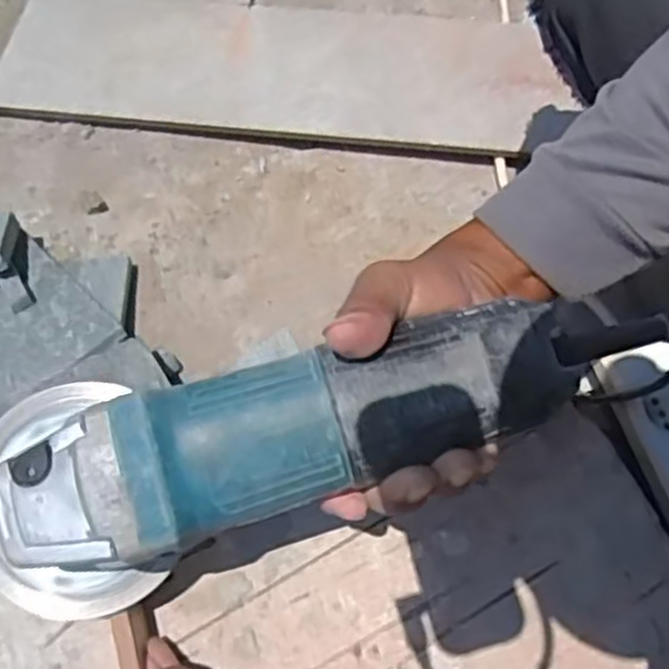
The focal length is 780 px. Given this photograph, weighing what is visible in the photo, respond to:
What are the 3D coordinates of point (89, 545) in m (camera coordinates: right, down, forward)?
(-0.097, 0.083, 0.312)

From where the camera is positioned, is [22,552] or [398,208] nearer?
[22,552]

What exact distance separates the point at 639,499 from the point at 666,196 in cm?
18.6

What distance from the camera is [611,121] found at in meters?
0.36

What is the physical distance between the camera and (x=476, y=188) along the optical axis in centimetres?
66.0

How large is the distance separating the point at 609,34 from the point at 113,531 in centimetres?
35.0

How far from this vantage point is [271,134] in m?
0.67

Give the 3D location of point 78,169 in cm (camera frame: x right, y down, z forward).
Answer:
(-21.6, -14.0, 65.9)

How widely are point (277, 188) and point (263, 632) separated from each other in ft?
1.23

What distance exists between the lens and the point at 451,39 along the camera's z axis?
72.9 cm

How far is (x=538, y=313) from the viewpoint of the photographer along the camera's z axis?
0.32 m

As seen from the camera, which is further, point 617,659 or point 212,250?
point 212,250

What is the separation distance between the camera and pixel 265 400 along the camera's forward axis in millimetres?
312

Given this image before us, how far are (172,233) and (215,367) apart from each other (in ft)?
0.42

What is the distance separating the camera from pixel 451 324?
32.4 cm

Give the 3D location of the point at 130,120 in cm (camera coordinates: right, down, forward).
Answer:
(-17.5, -18.4, 66.9)

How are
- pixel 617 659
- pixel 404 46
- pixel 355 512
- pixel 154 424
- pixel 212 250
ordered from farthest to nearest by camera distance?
1. pixel 404 46
2. pixel 212 250
3. pixel 617 659
4. pixel 355 512
5. pixel 154 424

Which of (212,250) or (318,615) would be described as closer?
(318,615)

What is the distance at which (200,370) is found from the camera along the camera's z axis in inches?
22.94

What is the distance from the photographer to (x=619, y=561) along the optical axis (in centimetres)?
42.8

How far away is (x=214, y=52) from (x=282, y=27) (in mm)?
71

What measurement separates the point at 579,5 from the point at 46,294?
0.41m

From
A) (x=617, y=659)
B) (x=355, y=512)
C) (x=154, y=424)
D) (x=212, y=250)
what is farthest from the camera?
(x=212, y=250)
